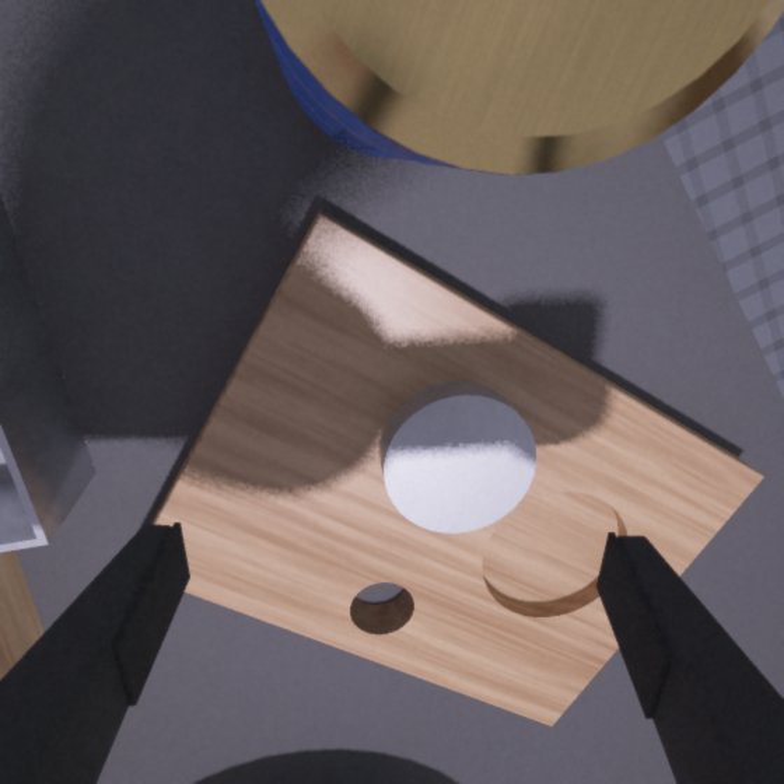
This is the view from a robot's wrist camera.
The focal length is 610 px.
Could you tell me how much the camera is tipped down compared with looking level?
~67°.
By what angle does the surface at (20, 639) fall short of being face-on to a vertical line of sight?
~90°.
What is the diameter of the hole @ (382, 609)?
~0.9 in.
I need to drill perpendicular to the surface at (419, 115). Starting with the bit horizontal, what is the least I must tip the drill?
~45°.
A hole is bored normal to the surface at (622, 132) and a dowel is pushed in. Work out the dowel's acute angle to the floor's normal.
~45°.
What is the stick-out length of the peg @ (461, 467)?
~0.5 in.
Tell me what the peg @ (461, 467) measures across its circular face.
~1.9 in.
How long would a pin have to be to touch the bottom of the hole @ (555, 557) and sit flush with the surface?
~0.3 in.
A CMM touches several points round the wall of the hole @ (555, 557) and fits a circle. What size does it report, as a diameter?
~2.1 in.
